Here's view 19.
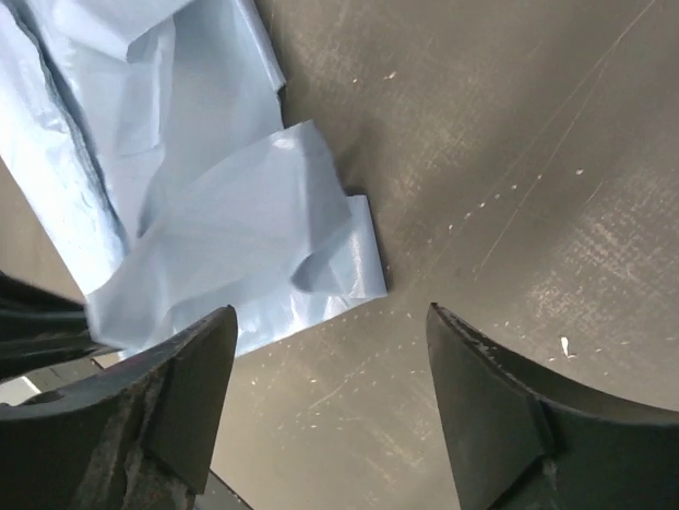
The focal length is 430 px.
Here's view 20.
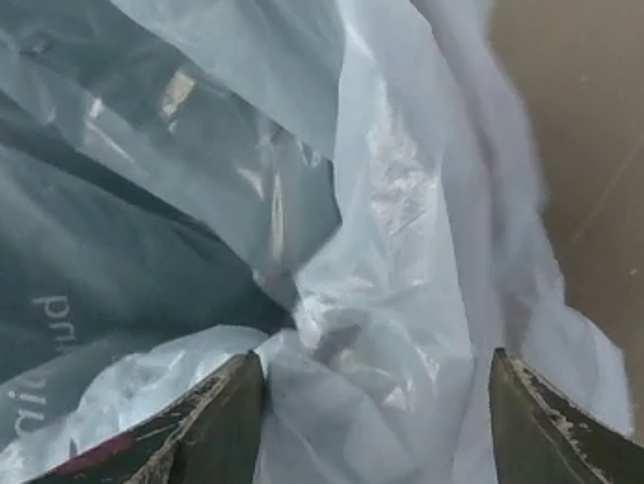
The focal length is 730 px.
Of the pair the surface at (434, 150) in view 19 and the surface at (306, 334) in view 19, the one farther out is the surface at (306, 334) in view 19.
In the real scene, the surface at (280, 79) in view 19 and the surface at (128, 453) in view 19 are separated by 198 mm, point to point.
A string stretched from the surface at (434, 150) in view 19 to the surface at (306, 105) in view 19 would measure 75 mm.
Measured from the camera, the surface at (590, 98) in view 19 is 176 mm away.
